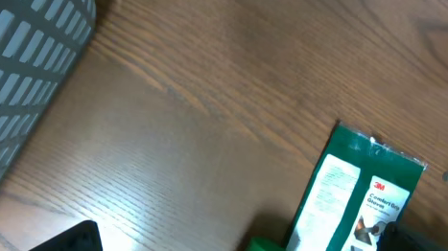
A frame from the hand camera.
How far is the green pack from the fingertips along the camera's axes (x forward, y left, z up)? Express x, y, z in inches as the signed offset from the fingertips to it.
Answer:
(12.4, -6.7, -1.2)
